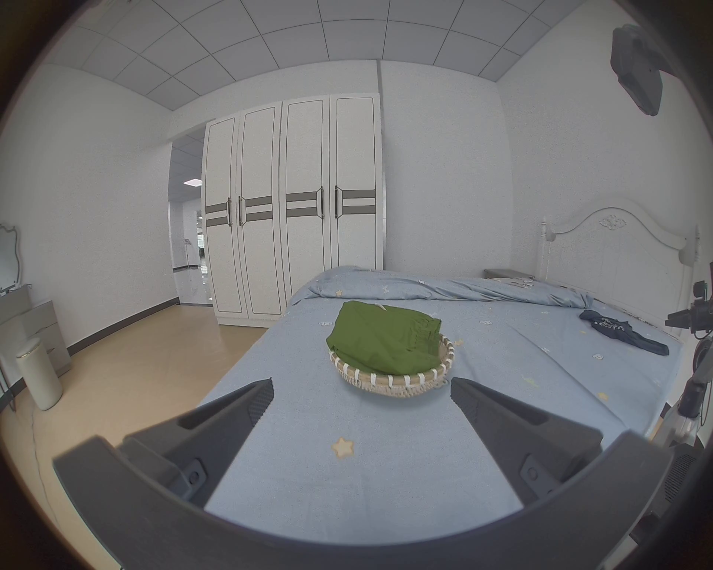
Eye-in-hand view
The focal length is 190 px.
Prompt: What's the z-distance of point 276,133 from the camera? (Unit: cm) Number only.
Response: 121.9

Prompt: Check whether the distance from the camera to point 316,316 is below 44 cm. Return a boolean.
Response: False

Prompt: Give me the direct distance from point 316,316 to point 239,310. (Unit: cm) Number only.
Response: 123.4

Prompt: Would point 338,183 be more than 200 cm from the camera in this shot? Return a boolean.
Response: False

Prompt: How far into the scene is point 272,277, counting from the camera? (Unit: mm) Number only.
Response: 1505

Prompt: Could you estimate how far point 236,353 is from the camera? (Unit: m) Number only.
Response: 1.212

